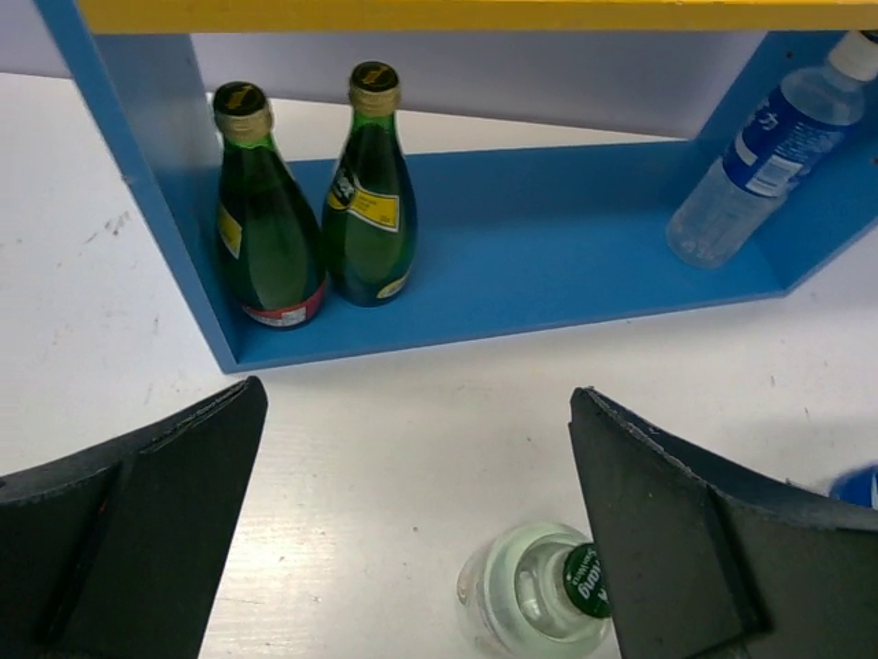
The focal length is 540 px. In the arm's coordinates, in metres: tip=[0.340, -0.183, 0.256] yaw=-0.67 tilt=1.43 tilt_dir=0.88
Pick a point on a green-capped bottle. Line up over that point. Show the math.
Green-capped bottle: at (272, 268)
Where the gripper would land: (367, 546)
Gap right in the picture ≈ -0.080 m
Gap up in the picture ≈ 0.155 m
Picture right, in the arm's axes = (cos(yaw), sin(yaw)) = (cos(-0.67), sin(-0.67)) = (0.784, -0.621)
Picture up, in the arm's axes = (-sin(yaw), cos(yaw)) = (0.621, 0.784)
Move = gap right · picture right + gap up · picture up = -0.080 · (0.784, -0.621) + 0.155 · (0.621, 0.784) = (0.034, 0.171) m
New position = tip + move = (0.340, -0.183) + (0.034, 0.171) = (0.374, -0.012) m
Length of the move = √(0.034² + 0.171²) = 0.174 m
Lined up already (within 0.02 m)? 0.174 ≥ 0.02, so no
